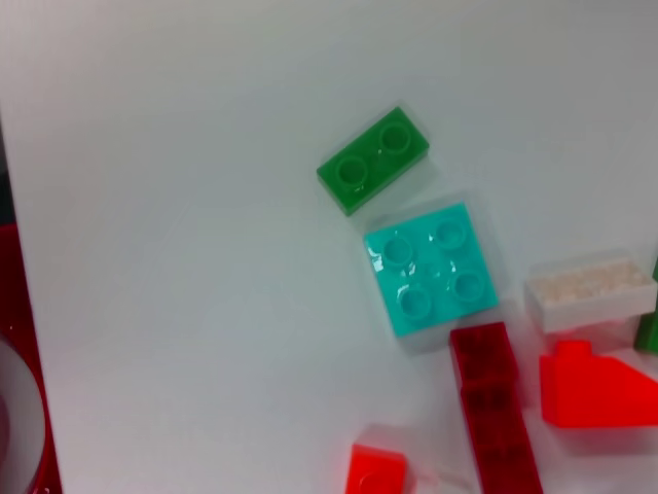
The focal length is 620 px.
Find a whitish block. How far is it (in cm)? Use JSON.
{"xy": [597, 288], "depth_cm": 17.8}
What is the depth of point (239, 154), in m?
0.194
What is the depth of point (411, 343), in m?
0.186
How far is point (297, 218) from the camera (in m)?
0.191
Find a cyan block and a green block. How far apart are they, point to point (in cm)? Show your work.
Cyan block: at (433, 277), depth ≈ 17.9 cm
Green block: at (392, 146), depth ≈ 18.5 cm
Offset in the image plane ≈ 4.0 cm
Depth offset = 18.5 - 17.9 = 0.6 cm
Total distance = √(offset in the image plane² + depth offset²) = √(4.0² + 0.6²) = 4.0 cm
